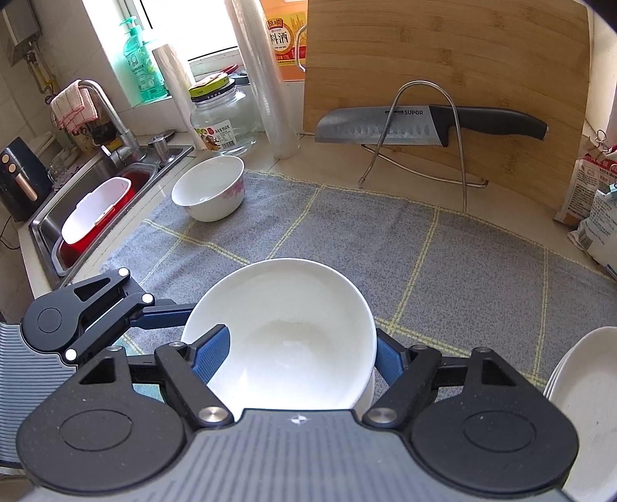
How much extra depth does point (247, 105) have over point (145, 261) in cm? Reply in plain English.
6.7 centimeters, approximately.
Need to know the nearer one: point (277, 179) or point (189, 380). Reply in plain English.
Going with point (189, 380).
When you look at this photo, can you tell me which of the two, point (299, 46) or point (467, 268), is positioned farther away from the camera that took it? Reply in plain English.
Point (299, 46) is further.
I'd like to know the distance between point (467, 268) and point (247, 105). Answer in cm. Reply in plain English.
roughly 42.2 centimeters
